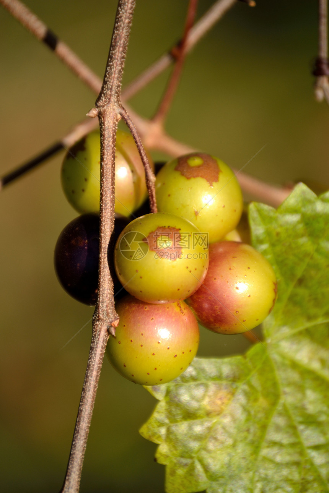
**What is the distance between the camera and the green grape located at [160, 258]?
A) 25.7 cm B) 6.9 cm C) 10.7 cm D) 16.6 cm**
C) 10.7 cm

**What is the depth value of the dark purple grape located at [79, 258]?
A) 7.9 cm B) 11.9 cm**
B) 11.9 cm

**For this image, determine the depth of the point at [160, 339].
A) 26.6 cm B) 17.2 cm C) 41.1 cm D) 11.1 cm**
D) 11.1 cm

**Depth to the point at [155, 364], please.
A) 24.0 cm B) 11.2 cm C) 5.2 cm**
B) 11.2 cm

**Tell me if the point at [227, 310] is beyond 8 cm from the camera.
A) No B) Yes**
B) Yes

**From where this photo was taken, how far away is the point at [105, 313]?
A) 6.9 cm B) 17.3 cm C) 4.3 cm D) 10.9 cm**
D) 10.9 cm

